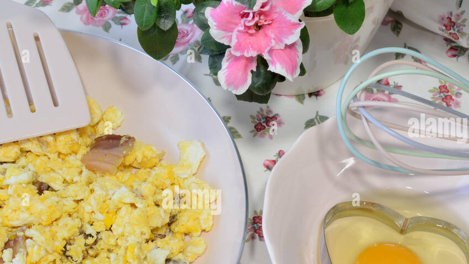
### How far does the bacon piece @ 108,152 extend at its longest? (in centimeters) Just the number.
3.7

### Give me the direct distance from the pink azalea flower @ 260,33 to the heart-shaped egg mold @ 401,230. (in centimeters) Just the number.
16.1

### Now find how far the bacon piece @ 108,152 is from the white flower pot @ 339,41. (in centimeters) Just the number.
16.8

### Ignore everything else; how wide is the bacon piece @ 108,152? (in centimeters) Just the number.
2.4

